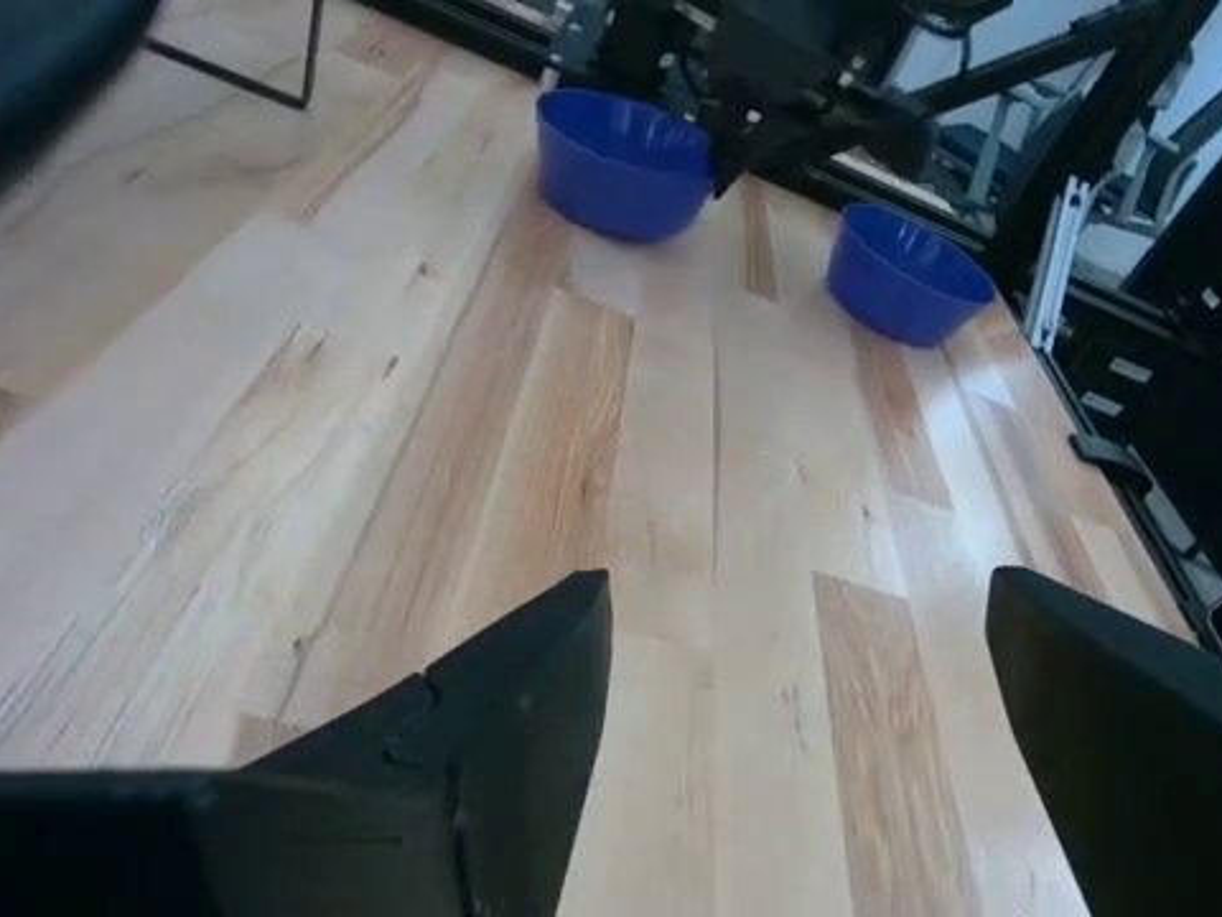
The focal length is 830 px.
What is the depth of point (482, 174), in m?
0.479
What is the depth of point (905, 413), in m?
0.482
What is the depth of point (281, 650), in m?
0.221
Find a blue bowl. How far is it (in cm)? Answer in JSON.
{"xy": [907, 281], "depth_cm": 52.5}
